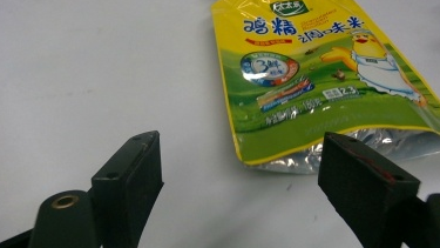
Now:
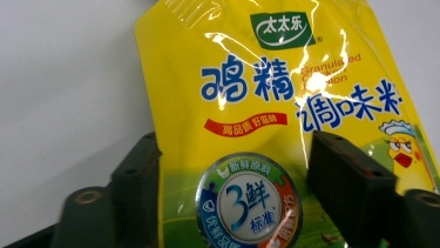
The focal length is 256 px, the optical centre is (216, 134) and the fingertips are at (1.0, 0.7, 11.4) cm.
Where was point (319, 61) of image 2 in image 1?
[312, 18]
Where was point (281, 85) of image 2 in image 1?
[288, 30]
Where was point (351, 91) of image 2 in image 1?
[331, 25]
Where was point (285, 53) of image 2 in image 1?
[291, 17]
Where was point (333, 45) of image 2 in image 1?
[320, 10]
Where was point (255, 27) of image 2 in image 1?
[272, 8]
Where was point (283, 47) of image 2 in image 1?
[289, 15]
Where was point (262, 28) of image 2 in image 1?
[276, 8]
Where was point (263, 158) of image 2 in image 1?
[277, 53]
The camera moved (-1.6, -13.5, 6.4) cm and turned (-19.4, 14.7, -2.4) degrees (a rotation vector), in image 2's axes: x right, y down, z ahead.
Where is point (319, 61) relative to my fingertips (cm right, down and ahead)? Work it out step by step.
Same point in image 1: (312, 18)
Lens distortion: small
Without the rotation = (312, 18) rotated by (19.4, -14.7, 2.4) degrees = (263, -93)
Shift in y = -93 − 61 = -154 px
Pixels from centre = -93 − 134 = -227 px
Depth = (focal length × move down − pixels from centre × move ahead) / shift = (256 × (-13.5) − (-227) × 6.4) / (-154) = (-3456 − (-1452.8)) / (-154) = -2003.2 / (-154) = 13.0 cm
Right of the camera = (x − centre x) × depth / focal length = (319 − 216) × 13.0 / 256 = 5.2 cm
Down from the camera = (y − centre y) × depth / focal length = (61 − 134) × 13.0 / 256 = -3.7 cm
From the fingertips = (right, down, depth) − fingertips = (5.2, -3.7, 13.0) − (1.0, 0.7, 11.4) = (4.2, -4.4, 1.6) cm
Between the fingers? no
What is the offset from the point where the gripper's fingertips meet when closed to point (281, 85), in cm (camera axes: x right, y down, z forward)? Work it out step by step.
Same point in image 1: (288, 30)
Lens distortion: small
Without the rotation = (288, 30) rotated by (19.4, -14.7, 2.4) degrees = (235, -82)
Shift in y = -82 − 85 = -167 px
Pixels from centre = -82 − 134 = -216 px
Depth = (focal length × move down − pixels from centre × move ahead) / shift = (256 × (-13.5) − (-216) × 6.4) / (-167) = (-3456 − (-1382.4)) / (-167) = -2073.6 / (-167) = 12.4 cm
Right of the camera = (x − centre x) × depth / focal length = (281 − 216) × 12.4 / 256 = 3.1 cm
Down from the camera = (y − centre y) × depth / focal length = (85 − 134) × 12.4 / 256 = -2.4 cm
From the fingertips = (right, down, depth) − fingertips = (3.1, -2.4, 12.4) − (1.0, 0.7, 11.4) = (2.1, -3.1, 1.0) cm
Between the fingers? no
